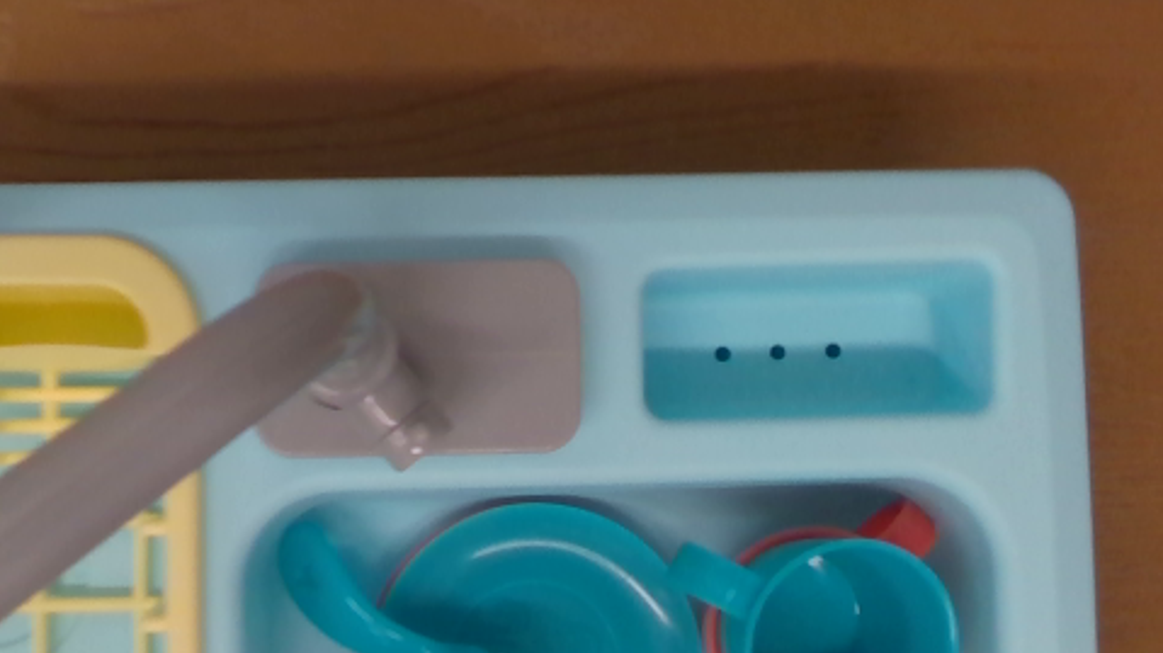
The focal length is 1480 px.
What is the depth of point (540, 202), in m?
0.39
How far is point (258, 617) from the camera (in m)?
0.41
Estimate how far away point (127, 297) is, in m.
0.38
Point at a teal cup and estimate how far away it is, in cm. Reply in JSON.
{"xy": [841, 625], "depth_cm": 42.7}
